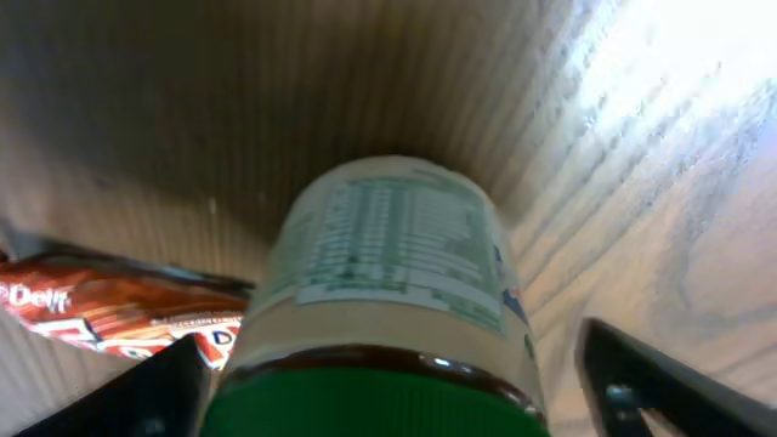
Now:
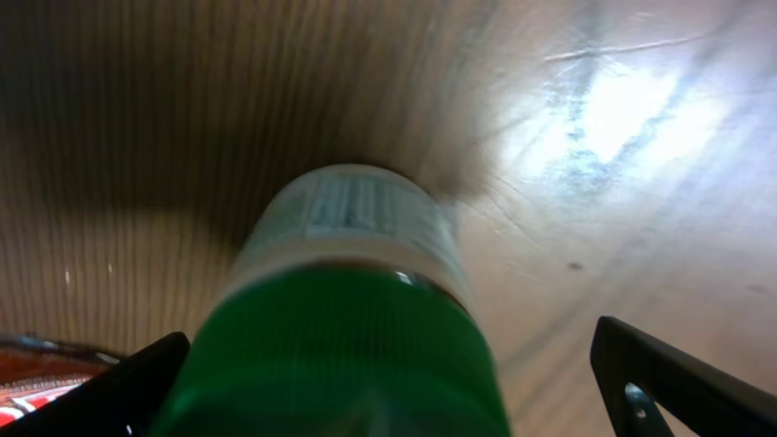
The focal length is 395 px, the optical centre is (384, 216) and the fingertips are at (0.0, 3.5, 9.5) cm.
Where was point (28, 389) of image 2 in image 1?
[185, 324]
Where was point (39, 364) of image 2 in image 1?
[188, 298]
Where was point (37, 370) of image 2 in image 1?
[189, 305]
